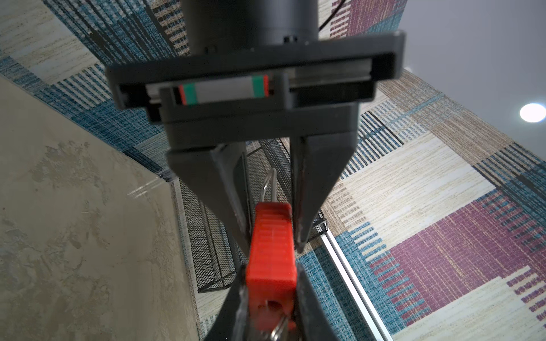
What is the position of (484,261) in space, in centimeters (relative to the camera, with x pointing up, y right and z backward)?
(-19.3, 47.4, -42.4)

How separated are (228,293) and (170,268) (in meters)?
0.488

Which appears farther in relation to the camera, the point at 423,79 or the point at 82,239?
the point at 423,79

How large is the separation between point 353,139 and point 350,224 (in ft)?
1.696

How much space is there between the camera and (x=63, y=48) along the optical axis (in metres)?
0.357

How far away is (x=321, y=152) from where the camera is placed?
0.069 metres

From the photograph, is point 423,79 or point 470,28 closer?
point 470,28

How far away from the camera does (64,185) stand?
0.316 meters

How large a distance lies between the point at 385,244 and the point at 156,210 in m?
0.604

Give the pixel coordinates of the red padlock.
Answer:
[272, 251]

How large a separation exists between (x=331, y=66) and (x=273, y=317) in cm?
9.2

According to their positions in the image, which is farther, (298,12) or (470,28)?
(470,28)

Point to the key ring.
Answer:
[275, 335]

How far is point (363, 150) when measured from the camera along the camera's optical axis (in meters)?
0.601

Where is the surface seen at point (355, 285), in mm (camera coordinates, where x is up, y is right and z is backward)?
(-247, 190, -430)

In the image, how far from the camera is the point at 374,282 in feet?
1.508

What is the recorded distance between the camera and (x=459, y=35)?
54.2 cm

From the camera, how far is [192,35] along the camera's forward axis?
7.2 cm

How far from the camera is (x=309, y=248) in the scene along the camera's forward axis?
20.63 inches
